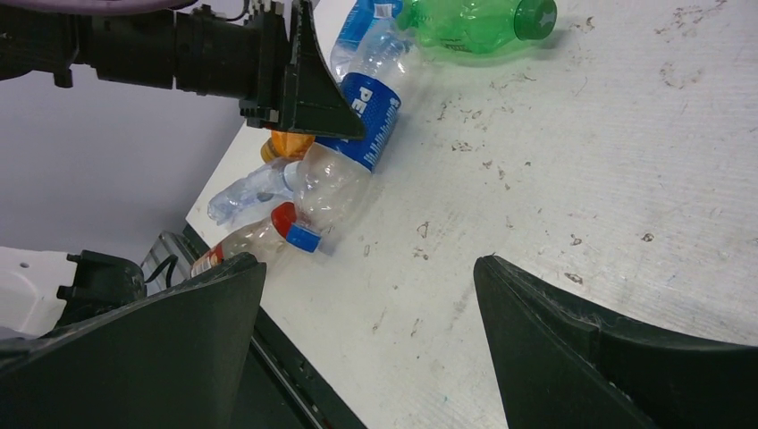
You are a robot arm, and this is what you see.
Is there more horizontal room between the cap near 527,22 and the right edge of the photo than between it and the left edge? no
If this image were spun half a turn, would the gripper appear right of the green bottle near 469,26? yes
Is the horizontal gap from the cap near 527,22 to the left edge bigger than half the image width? yes
